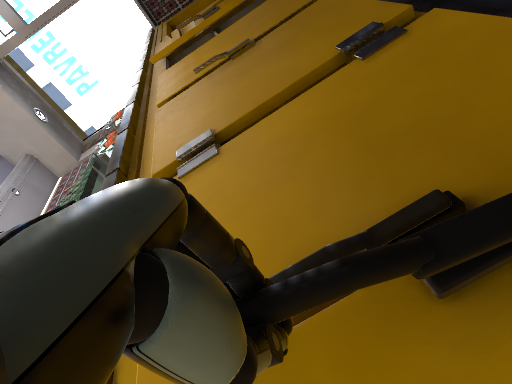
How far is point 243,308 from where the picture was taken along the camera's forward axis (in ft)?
0.50

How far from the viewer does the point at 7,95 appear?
3.44m

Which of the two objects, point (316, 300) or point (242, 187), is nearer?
point (316, 300)

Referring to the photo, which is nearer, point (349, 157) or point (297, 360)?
point (297, 360)

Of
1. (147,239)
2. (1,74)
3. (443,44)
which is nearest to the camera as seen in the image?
(147,239)

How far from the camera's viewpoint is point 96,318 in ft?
0.22

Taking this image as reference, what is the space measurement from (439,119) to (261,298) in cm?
39.0

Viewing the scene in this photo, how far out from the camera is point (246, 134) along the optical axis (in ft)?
2.28

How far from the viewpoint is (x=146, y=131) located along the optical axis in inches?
46.02

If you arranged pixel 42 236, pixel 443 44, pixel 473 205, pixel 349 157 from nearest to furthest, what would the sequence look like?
pixel 42 236, pixel 473 205, pixel 349 157, pixel 443 44

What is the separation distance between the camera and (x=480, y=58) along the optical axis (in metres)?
0.49

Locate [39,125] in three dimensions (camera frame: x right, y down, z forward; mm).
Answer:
(-2216, -681, 3646)

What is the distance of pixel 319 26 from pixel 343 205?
67.4 cm

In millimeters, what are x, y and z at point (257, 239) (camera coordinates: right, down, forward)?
(2, 61, 459)

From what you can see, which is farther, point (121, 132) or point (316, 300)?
point (121, 132)

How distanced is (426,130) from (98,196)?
0.43 metres

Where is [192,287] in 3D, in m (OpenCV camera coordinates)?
(-0.016, 0.024, 0.090)

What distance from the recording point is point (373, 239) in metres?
0.33

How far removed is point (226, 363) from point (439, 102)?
47.1cm

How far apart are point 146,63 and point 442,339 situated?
2.13 meters

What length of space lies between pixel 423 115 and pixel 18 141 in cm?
420.6

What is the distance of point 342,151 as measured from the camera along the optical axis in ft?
1.64

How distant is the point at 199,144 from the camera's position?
2.519ft
